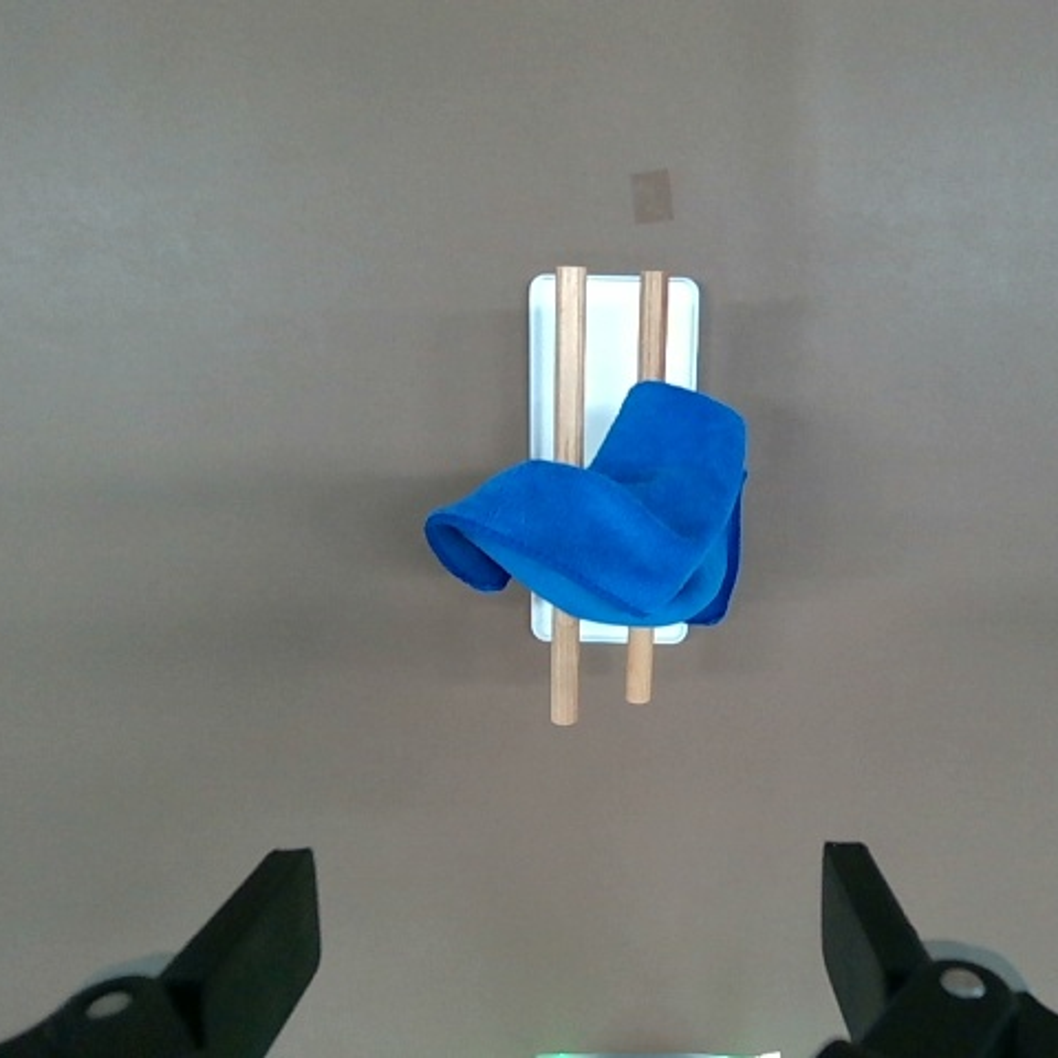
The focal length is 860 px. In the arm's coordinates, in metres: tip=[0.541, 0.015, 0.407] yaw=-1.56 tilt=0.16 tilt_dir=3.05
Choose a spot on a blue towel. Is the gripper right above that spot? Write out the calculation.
Blue towel: pixel (629, 541)
Spot straight below the gripper: (613, 550)
Offset right in the image ≈ 0.007 m
Offset up in the image ≈ 0.004 m
Image right, in the arm's axes = (cos(yaw), sin(yaw)) = (cos(-1.56), sin(-1.56)) = (0.011, -1.000)
Image up, in the arm's axes = (-sin(yaw), cos(yaw)) = (1.000, 0.011)
Move = offset right * image right + offset up * image up = 0.007 * (0.011, -1.000) + 0.004 * (1.000, 0.011) = (0.004, -0.007) m
Goal = tip + move = (0.541, 0.015) + (0.004, -0.007) = (0.545, 0.008) m
Distance to move = sqrt(0.004^2 + (-0.007)^2) = 0.008 m
Lined up (within 0.02 m)? 0.008 < 0.02, so yes
